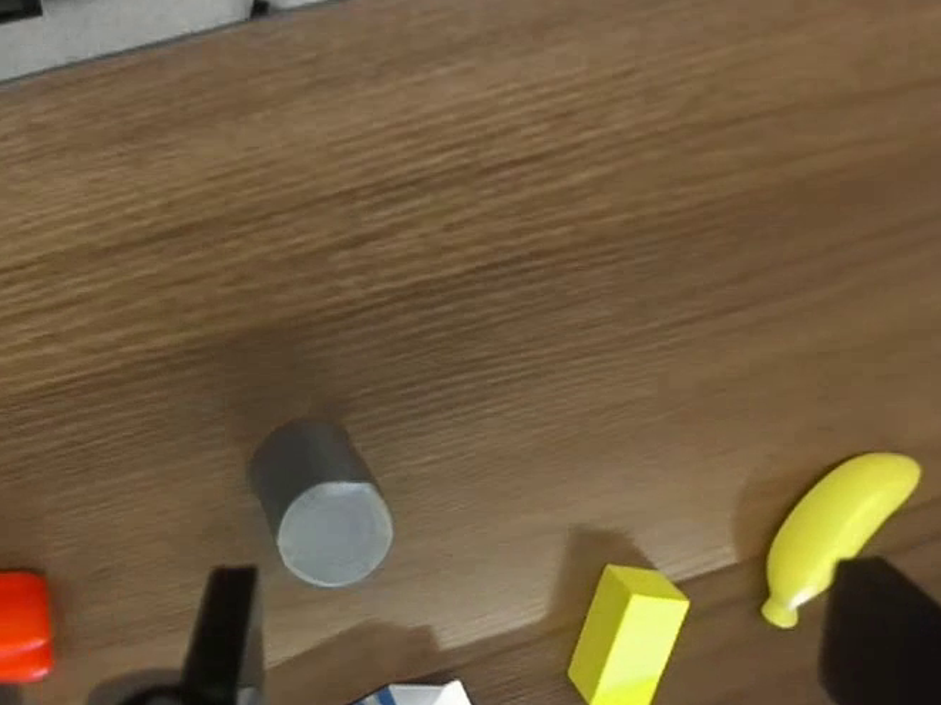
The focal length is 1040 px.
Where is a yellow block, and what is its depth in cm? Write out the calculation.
Location: (637, 607)
Endpoints: (584, 625), (667, 655)
Apparent size = √((667 - 584)² + (655 - 625)²) = 88 px
Real size ≈ 4.1 cm
Distance from the camera = focal length × real size / apparent size = 1040 × 4.1 / 88 = 48.5 cm
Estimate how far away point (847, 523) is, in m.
0.494
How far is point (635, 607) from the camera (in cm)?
48.3
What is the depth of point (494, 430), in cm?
45.9
